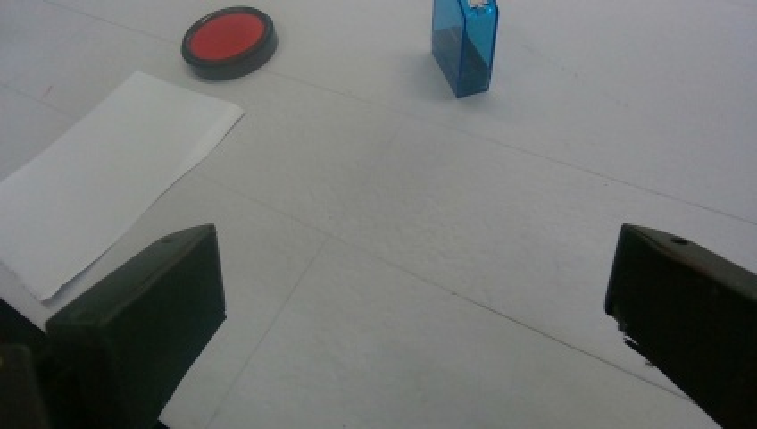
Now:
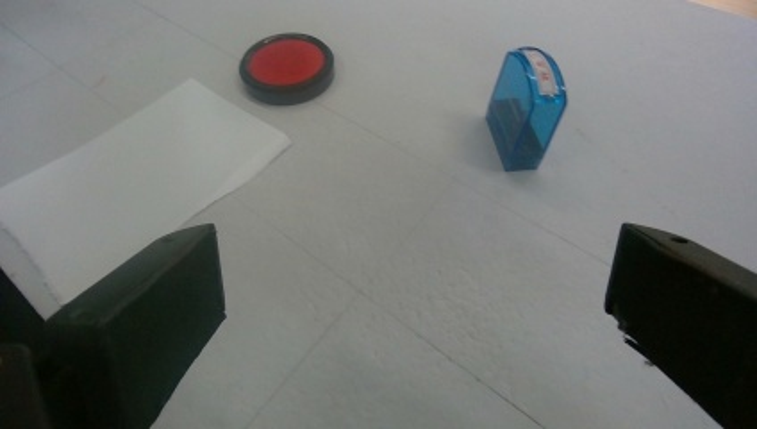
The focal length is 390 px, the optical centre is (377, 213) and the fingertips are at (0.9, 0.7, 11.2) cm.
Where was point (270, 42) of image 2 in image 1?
[208, 20]
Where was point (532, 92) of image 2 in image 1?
[462, 7]
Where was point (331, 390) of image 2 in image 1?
[313, 329]
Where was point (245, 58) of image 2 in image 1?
[185, 40]
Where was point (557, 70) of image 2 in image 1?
out of view
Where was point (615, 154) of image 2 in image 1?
[563, 62]
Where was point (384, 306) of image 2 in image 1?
[354, 243]
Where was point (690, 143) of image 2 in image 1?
[636, 38]
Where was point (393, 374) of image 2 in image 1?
[371, 303]
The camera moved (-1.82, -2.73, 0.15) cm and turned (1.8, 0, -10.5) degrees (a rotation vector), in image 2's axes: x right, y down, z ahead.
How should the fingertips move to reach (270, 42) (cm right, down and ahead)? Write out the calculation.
Match in image 1: (208, 20)
Lens distortion: small
Corrected for the turn = (208, 20) rotated by (-1.8, 0, 10.5) degrees = (247, 8)
Shift in y = 8 - 42 = -34 px
Pixels from centre = 8 - 213 = -205 px
Depth = (focal length × move down - pixels from centre × move ahead) / shift = (390 × (-2.73) - (-205) × 0.15) / (-34) = (-1064.7 - (-30.75)) / (-34) = -1033.95 / (-34) = 30.4 cm
Right of the camera ≈ -8.4 cm
Down from the camera ≈ -13.5 cm
Offset = (right, down, depth) - fingertips = (-8.4, -13.5, 30.4) - (0.9, 0.7, 11.2) = (-9.3, -14.2, 19.2) cm
If I closed now, would that point be between the fingertips? no
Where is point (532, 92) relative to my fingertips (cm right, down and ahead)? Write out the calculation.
Match in image 1: (462, 7)
Lens distortion: small
Corrected for the turn = (462, 7) rotated by (-1.8, 0, 10.5) degrees = (495, 41)
Shift in y = 41 - 92 = -51 px
Pixels from centre = 41 - 213 = -172 px
Depth = (focal length × move down - pixels from centre × move ahead) / shift = (390 × (-2.73) - (-172) × 0.15) / (-51) = (-1064.7 - (-25.8)) / (-51) = -1038.9 / (-51) = 20.4 cm
Right of the camera = (x - centre x) × depth / focal length = (532 - 377) × 20.4 / 390 = 8.1 cm
Down from the camera = (y - centre y) × depth / focal length = (92 - 213) × 20.4 / 390 = -6.3 cm
Offset = (right, down, depth) - fingertips = (8.1, -6.3, 20.4) - (0.9, 0.7, 11.2) = (7.2, -7.0, 9.2) cm
If I closed now, would that point be between the fingertips? no
